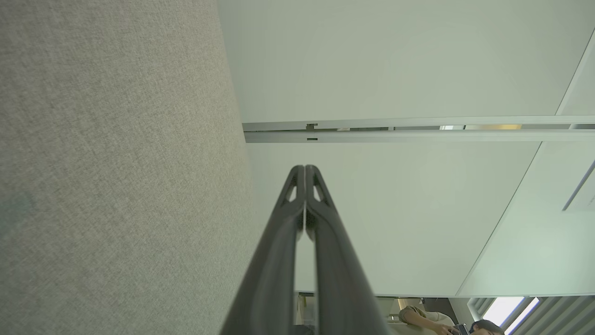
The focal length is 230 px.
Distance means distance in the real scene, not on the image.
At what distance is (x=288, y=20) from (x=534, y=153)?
0.892 metres

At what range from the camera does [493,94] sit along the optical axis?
0.634 meters

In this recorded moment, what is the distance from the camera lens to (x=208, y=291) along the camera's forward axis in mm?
281

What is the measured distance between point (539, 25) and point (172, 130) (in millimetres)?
862

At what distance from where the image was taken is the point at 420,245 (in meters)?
0.979

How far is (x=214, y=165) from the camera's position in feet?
1.011

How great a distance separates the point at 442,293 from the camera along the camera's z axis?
1139mm

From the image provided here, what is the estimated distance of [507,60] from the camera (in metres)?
0.585

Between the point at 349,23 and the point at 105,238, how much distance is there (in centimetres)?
63.1

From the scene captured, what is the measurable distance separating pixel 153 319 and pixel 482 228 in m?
1.145

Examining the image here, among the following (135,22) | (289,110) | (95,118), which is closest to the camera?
(95,118)

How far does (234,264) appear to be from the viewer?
1.177ft

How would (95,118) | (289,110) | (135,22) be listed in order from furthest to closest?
(289,110)
(135,22)
(95,118)

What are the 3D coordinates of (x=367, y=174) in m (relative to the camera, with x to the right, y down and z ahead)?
(0.246, 0.056, 0.813)

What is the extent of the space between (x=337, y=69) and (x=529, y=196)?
2.873ft

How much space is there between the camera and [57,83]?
122 millimetres

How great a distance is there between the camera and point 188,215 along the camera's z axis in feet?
0.810

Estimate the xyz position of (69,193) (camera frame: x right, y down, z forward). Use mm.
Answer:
(-140, 21, 130)

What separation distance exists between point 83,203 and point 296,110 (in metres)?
0.607

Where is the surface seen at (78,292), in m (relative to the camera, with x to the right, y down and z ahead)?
(-0.141, 0.085, 0.133)

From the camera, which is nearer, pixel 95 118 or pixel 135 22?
pixel 95 118

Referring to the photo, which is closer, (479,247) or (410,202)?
(410,202)
